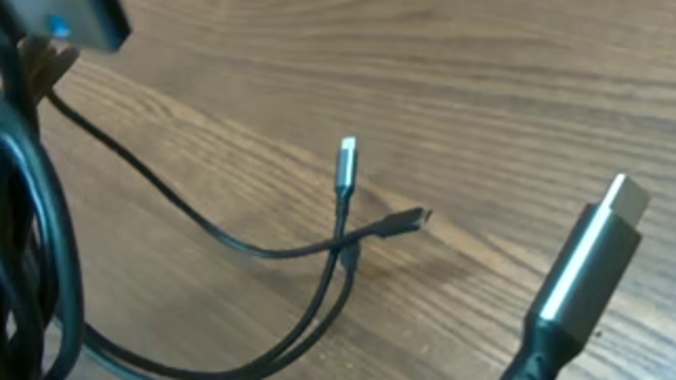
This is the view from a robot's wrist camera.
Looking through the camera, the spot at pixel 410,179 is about 0.381 m away.
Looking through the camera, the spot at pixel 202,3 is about 0.545 m away.
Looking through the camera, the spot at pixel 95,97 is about 0.546 m away.
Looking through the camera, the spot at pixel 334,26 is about 0.466 m away.
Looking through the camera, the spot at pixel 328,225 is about 0.391 m away.
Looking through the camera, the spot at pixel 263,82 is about 0.471 m away.
